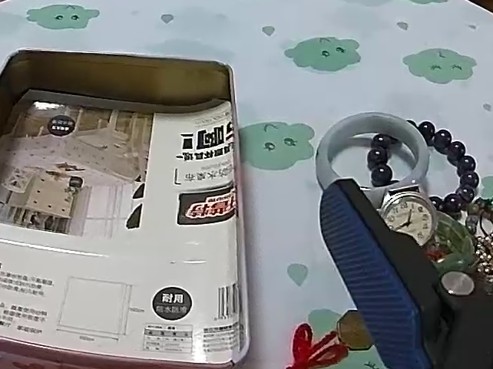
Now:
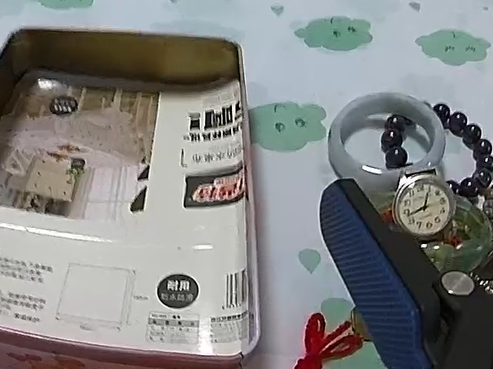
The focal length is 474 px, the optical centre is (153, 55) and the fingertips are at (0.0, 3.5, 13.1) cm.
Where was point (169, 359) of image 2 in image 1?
[165, 367]
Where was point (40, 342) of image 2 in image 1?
[42, 352]
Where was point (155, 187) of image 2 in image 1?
[150, 205]
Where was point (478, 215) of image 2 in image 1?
[460, 231]
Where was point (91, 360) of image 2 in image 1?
[91, 368]
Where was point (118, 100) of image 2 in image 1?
[114, 120]
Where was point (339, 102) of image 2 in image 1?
[327, 121]
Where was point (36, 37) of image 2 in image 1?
[34, 58]
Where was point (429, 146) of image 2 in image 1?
[413, 163]
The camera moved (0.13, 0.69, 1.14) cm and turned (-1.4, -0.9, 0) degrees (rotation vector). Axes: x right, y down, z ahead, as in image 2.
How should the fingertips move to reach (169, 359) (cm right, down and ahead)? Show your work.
Match in image 1: (165, 367)
Lens distortion: too large to triangulate
Depth ≈ 13.6 cm
Right of the camera ≈ 0.5 cm
Down from the camera ≈ 10.3 cm
Offset = (right, down, depth) - fingertips = (0.5, 10.3, 13.6) - (0.0, 3.5, 13.1) = (0.5, 6.8, 0.5) cm
Would closing now pinch that exact spot? no
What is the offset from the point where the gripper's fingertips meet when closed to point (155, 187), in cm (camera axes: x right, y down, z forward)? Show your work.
Match in image 1: (150, 205)
Lens distortion: small
Corrected for the turn = (150, 205) rotated by (1.4, 0.9, 0) degrees = (157, 192)
Disparity in y = 192 - 187 = 5 px, too small to triangulate
Depth ≈ 24.9 cm
Right of the camera ≈ 0.1 cm
Down from the camera ≈ 7.1 cm
Offset = (right, down, depth) - fingertips = (0.1, 7.1, 24.9) - (0.0, 3.5, 13.1) = (0.1, 3.6, 11.8) cm
Would closing now pinch that exact spot? no
